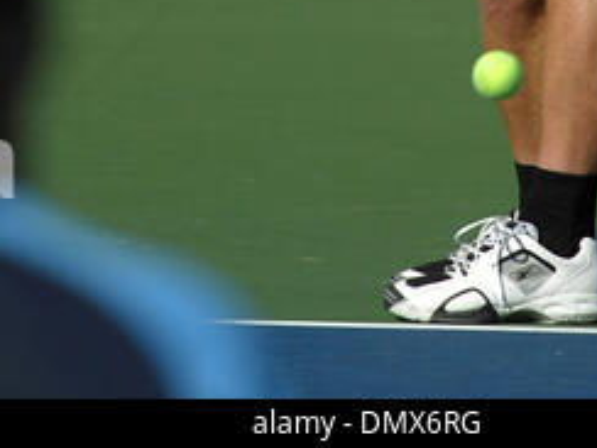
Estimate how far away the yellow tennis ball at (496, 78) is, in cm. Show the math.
Endpoints: (471, 75), (522, 75)
True size ≈ 7.8 cm
Size in pixels = 522 − 471 = 51 px
Focal length ≈ 4780 px
Distance from the camera = focal length × true size ÷ size in pixels = 4780 × 7.8 ÷ 51 = 731.1 cm
